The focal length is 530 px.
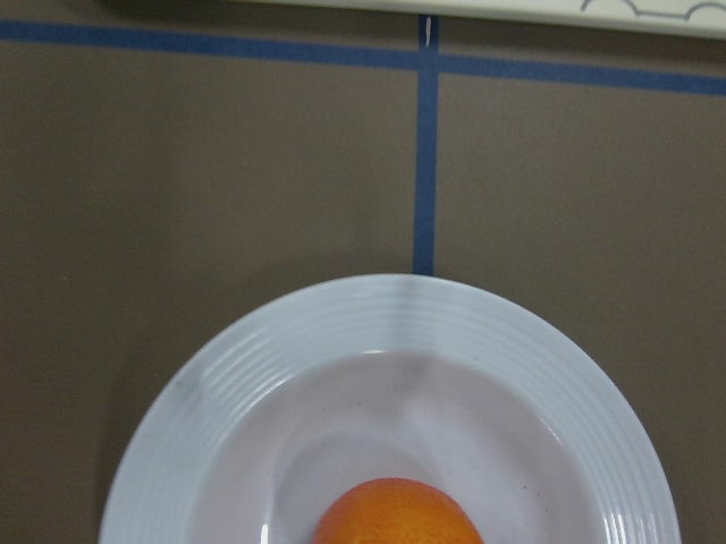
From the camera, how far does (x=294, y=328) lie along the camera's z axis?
206 mm

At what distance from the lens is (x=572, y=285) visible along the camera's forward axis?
0.796ft

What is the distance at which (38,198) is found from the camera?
0.772 feet

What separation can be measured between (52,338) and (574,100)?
0.263 m

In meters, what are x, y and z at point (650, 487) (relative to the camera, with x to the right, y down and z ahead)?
(0.110, 0.082, 0.202)

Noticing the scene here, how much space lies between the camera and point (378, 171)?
0.246 meters

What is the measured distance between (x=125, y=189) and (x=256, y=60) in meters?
0.086

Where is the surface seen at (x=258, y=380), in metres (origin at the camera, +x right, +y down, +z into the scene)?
(-0.040, 0.040, 0.202)

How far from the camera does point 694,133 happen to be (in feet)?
0.843

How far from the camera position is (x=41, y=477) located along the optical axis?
0.218 metres

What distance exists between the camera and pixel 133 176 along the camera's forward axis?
23.9 centimetres

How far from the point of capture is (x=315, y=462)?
0.714ft

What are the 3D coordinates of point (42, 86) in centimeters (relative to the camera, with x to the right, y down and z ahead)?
(-14.8, -8.7, 24.3)

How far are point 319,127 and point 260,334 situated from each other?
0.104 m

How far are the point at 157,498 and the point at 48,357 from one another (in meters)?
0.082

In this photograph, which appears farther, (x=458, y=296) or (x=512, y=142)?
(x=512, y=142)

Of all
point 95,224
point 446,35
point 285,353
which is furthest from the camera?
point 446,35

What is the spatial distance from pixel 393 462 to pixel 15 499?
0.157 m

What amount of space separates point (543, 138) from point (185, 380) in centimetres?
19.3

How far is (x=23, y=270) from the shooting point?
0.755 feet

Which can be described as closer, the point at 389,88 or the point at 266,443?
the point at 266,443

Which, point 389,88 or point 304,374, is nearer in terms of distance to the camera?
point 304,374

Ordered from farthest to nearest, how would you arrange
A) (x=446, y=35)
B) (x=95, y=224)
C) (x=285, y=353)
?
(x=446, y=35), (x=95, y=224), (x=285, y=353)
